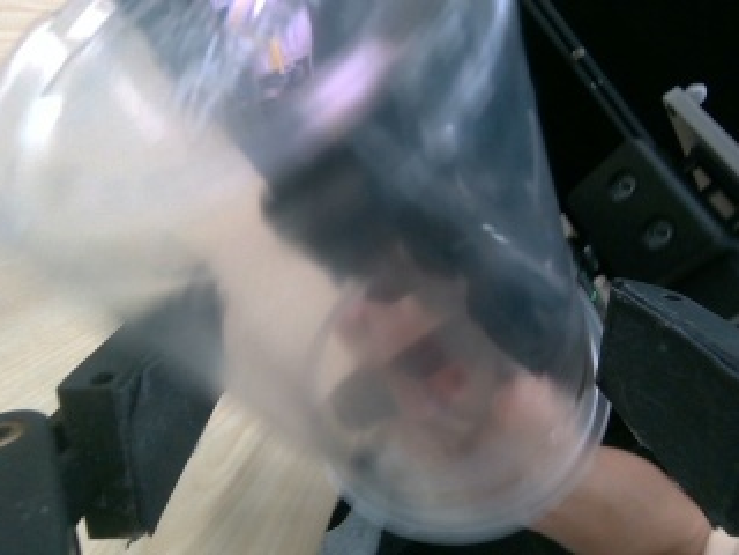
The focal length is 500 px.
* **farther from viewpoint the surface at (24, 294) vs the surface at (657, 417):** The surface at (24, 294)
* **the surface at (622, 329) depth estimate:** 9.0 centimeters
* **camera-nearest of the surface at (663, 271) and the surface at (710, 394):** The surface at (710, 394)
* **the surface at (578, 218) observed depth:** 16.9 centimeters
